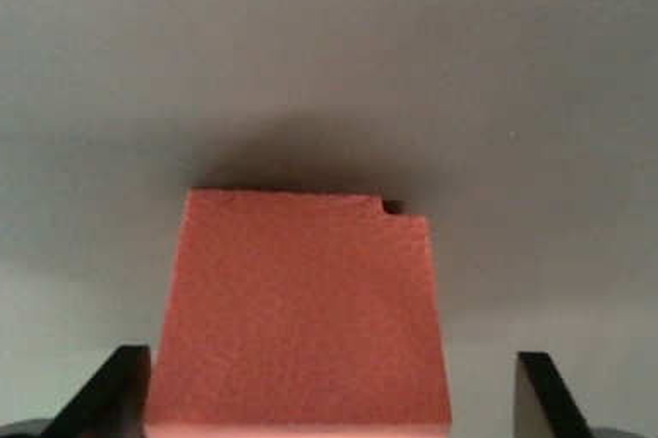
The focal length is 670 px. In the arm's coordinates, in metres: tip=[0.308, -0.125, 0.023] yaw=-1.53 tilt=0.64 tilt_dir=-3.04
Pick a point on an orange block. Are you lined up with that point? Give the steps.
Orange block: at (299, 401)
Going straight down, the gripper lands at: (333, 389)
Gap right in the picture ≈ -0.006 m
Gap up in the picture ≈ 0.031 m
Picture right, in the arm's axes = (cos(yaw), sin(yaw)) = (cos(-1.53), sin(-1.53)) = (0.041, -0.999)
Picture up, in the arm's axes = (-sin(yaw), cos(yaw)) = (0.999, 0.041)
Move = gap right × picture right + gap up × picture up = -0.006 × (0.041, -0.999) + 0.031 × (0.999, 0.041) = (0.031, 0.007) m
New position = tip + move = (0.308, -0.125) + (0.031, 0.007) = (0.339, -0.118) m
Distance to move = √(0.031² + 0.007²) = 0.032 m
Lined up (within 0.02 m)? 0.032 ≥ 0.02, so no
